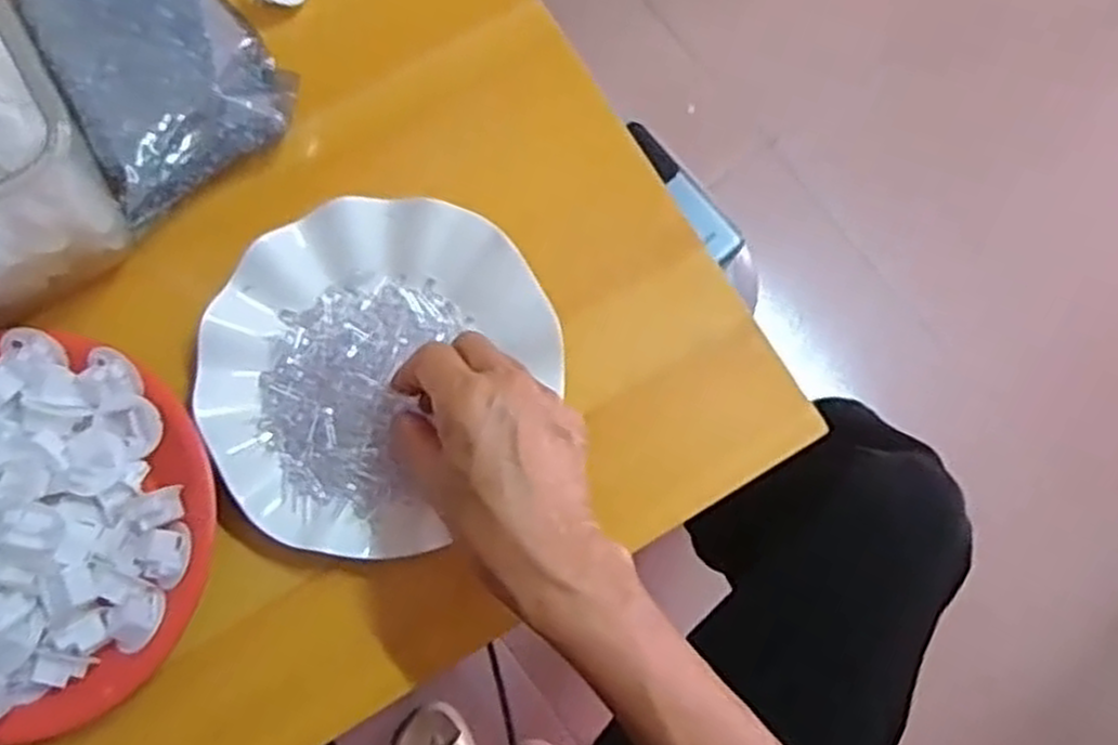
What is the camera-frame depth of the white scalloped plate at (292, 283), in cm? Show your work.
Edge pixels: (194, 377), (564, 377)
Actual size across the line of sight ≈ 19.1 cm
Size in pixels = 564 − 194 = 370 px
Focal length ≈ 860 px
Depth = focal length × actual size / size in pixels = 860 × 19.1 / 370 = 44.4 cm
